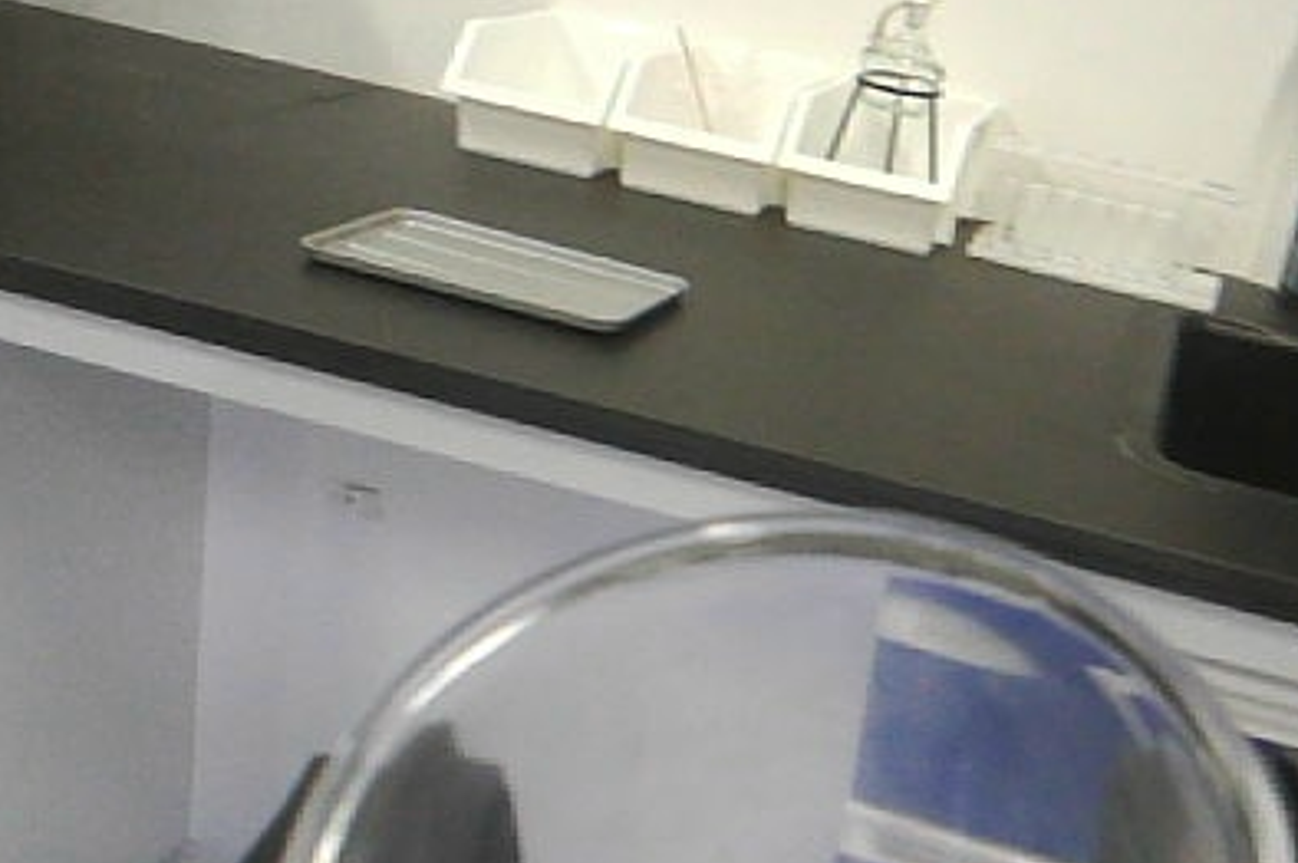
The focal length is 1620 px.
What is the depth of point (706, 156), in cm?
145.5
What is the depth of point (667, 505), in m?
0.956
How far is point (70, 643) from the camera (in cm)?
134.4
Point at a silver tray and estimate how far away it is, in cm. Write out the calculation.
Location: (532, 278)
Opposite edges: (334, 227), (657, 308)
Size in the image = sqrt((657 - 334)^2 + (308 - 227)^2) = 333 px
True size ≈ 24.5 cm
Distance from the camera = focal length * true size / size in the image = 1620 * 24.5 / 333 = 119.2 cm
